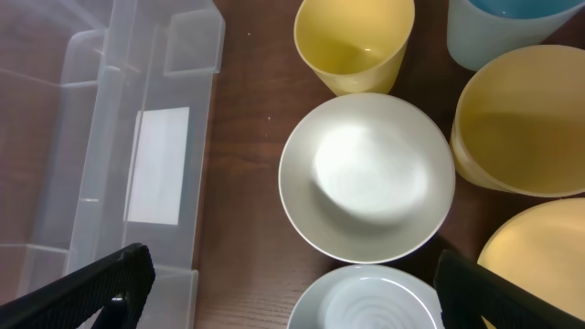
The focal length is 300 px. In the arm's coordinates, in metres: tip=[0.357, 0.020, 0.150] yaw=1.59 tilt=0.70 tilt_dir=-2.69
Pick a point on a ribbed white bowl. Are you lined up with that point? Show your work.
Ribbed white bowl: at (366, 306)
Where the gripper would land if lowered vertically: (349, 244)
Offset right in the picture ≈ 0.007 m
Offset up in the picture ≈ -0.048 m
Picture right, in the arm's axes = (cos(yaw), sin(yaw)) = (cos(1.59), sin(1.59)) = (-0.019, 1.000)
Picture up, in the arm's axes = (-sin(yaw), cos(yaw)) = (-1.000, -0.019)
Move = offset right * picture right + offset up * picture up = 0.007 * (-0.019, 1.000) + (-0.048) * (-1.000, -0.019) = (0.048, 0.008) m
New position = tip + move = (0.357, 0.020) + (0.048, 0.008) = (0.405, 0.028) m
Distance to move = sqrt(0.048^2 + 0.008^2) = 0.049 m
Lined up (within 0.02 m)? 0.049 >= 0.02, so no
